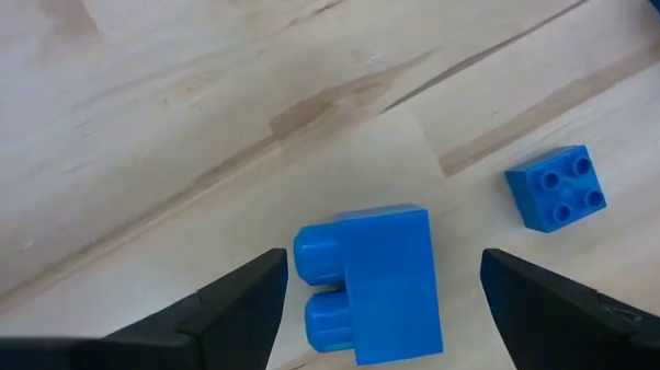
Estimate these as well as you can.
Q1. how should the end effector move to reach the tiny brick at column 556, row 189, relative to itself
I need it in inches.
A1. The arm brings its fingertips to the tiny brick at column 556, row 189 by translating the gripper 3.2 inches right, 0.2 inches up and 2.1 inches forward.

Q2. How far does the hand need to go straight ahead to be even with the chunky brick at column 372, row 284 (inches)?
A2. The chunky brick at column 372, row 284 lies ahead of the gripper tips, along the gripper axis, by 1.2 inches.

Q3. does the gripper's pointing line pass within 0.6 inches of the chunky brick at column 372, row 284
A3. No.

